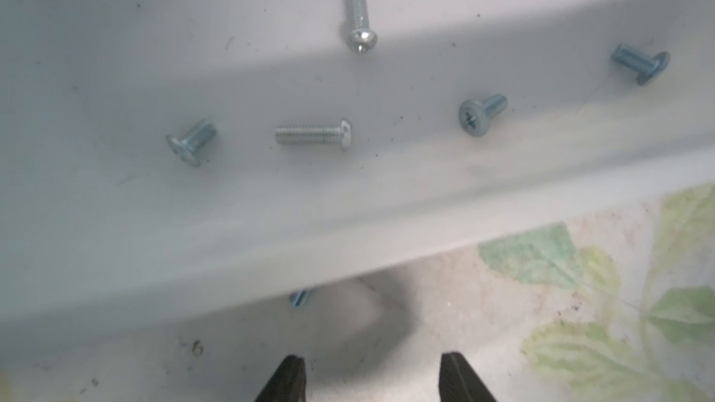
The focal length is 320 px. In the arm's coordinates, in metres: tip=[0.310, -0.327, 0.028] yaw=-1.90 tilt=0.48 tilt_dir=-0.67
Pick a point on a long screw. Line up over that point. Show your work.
Long screw: pixel (291, 135)
Spot straight below the gripper: (368, 330)
Error right in the image ~ -0.025 m
Error up in the image ~ 0.063 m
Image right, in the arm's axes = (cos(yaw), sin(yaw)) = (cos(-1.90), sin(-1.90)) = (-0.323, -0.946)
Image up, in the arm's axes = (-sin(yaw), cos(yaw)) = (0.946, -0.323)
Move = error right * image right + error up * image up = -0.025 * (-0.323, -0.946) + 0.063 * (0.946, -0.323) = (0.068, 0.003) m
Target = tip + move = (0.310, -0.327) + (0.068, 0.003) = (0.378, -0.324) m
Length of the move = sqrt(0.068**2 + 0.003**2) = 0.068 m
Lined up already (within 0.02 m)? 0.068 >= 0.02, so no
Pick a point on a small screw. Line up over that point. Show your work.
Small screw: pixel (200, 135)
Spot straight below the gripper: (368, 330)
Error right in the image ~ -0.052 m
Error up in the image ~ 0.063 m
Image right, in the arm's axes = (cos(yaw), sin(yaw)) = (cos(-1.90), sin(-1.90)) = (-0.323, -0.946)
Image up, in the arm's axes = (-sin(yaw), cos(yaw)) = (0.946, -0.323)
Move = error right * image right + error up * image up = -0.052 * (-0.323, -0.946) + 0.063 * (0.946, -0.323) = (0.076, 0.029) m
Target = tip + move = (0.310, -0.327) + (0.076, 0.029) = (0.386, -0.298) m
Length of the move = sqrt(0.076**2 + 0.029**2) = 0.081 m
Lined up already (within 0.02 m)? 0.081 >= 0.02, so no
